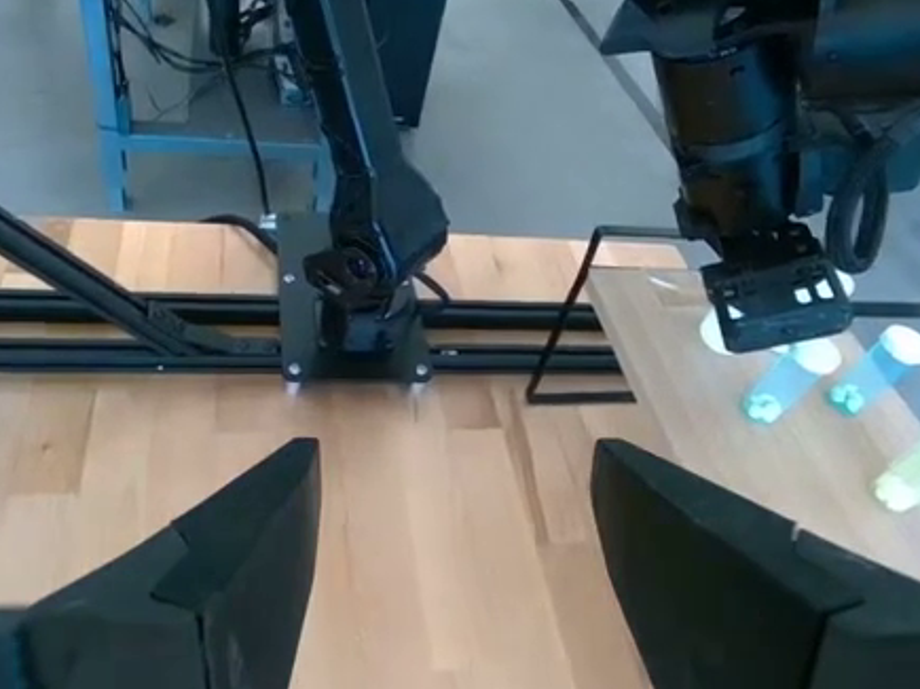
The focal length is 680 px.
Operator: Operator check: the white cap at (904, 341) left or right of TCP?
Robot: right
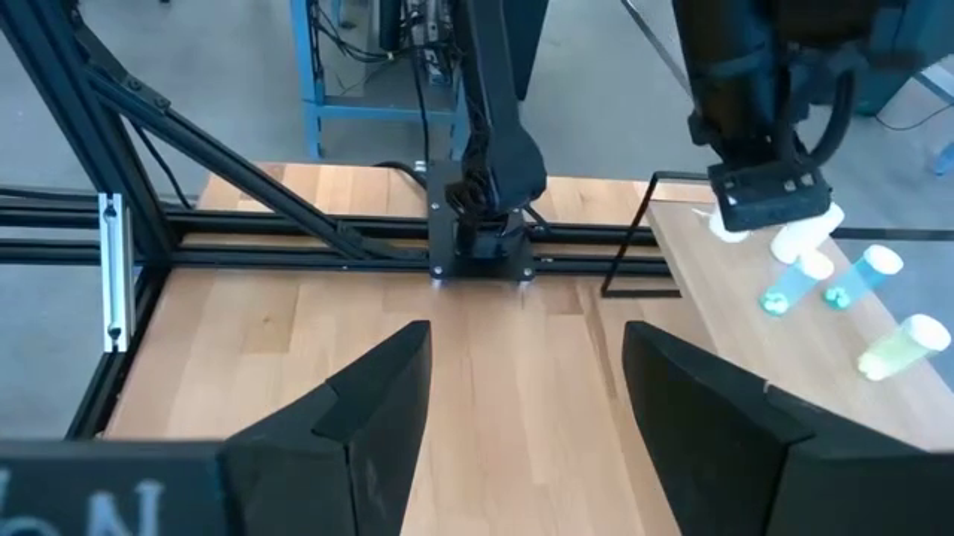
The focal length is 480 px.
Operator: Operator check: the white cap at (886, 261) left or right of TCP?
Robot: right
